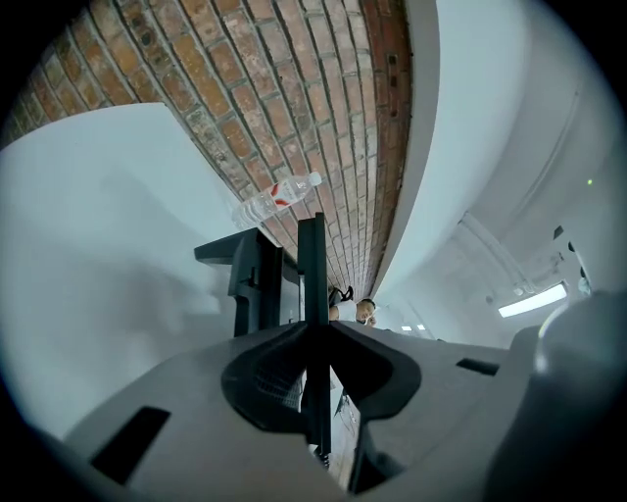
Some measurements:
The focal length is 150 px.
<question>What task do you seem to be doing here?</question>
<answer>I seem to be picking up or placing a plastic bottle with the gripper.</answer>
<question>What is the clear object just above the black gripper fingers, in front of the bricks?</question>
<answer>A plastic bottle</answer>
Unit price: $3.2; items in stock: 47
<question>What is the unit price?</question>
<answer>The unit price is $3.2.</answer>
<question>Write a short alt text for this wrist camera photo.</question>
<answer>A fisheye view past a black gripper shows a brick wall, white surfaces and a clear plastic item in a room.</answer>
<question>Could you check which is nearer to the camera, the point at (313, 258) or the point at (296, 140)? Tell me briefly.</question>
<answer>That's the point at (313, 258).</answer>
